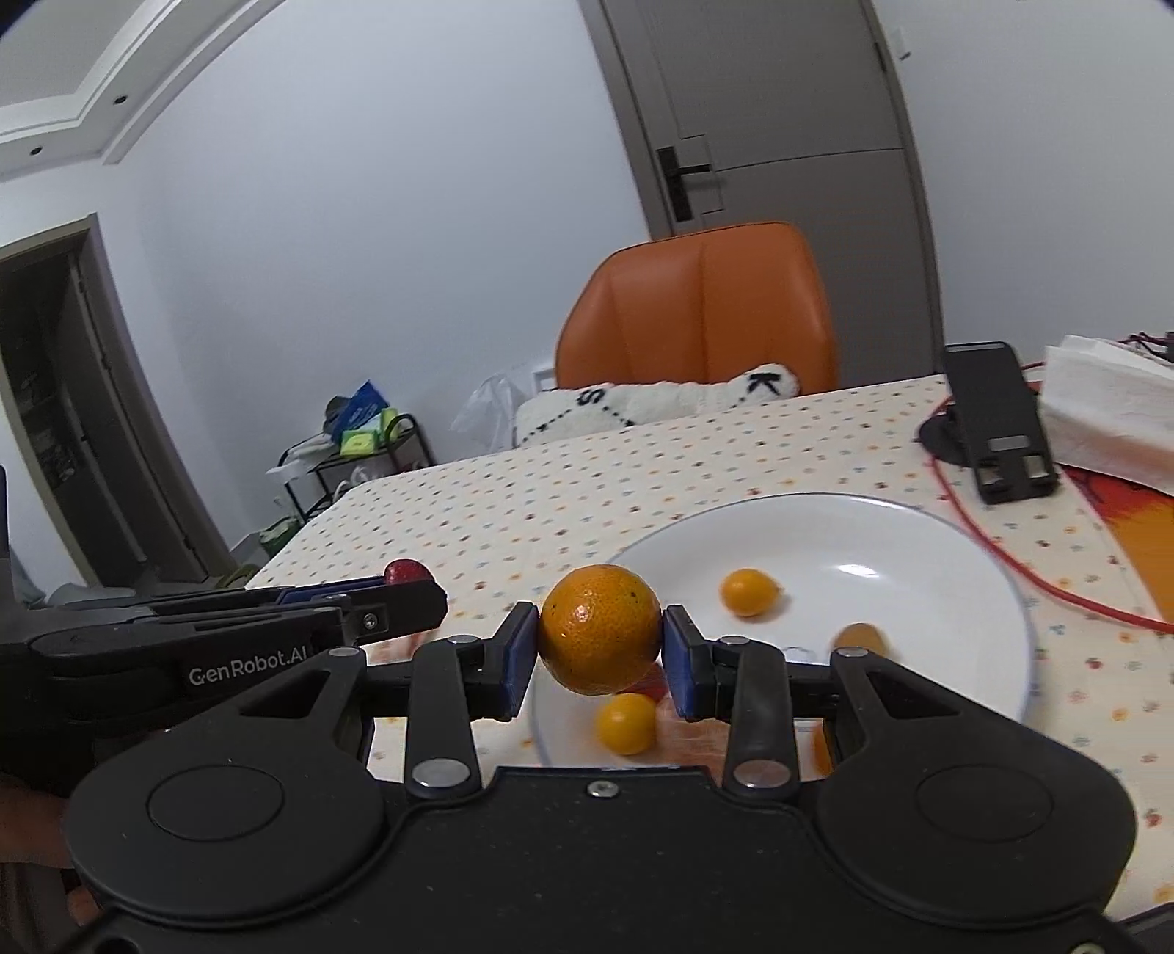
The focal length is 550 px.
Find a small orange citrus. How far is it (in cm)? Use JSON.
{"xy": [749, 593], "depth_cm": 25.3}
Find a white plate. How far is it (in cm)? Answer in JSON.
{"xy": [976, 588], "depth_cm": 19.2}
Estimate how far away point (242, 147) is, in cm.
152.8
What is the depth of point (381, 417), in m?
1.88
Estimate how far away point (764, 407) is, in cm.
50.3
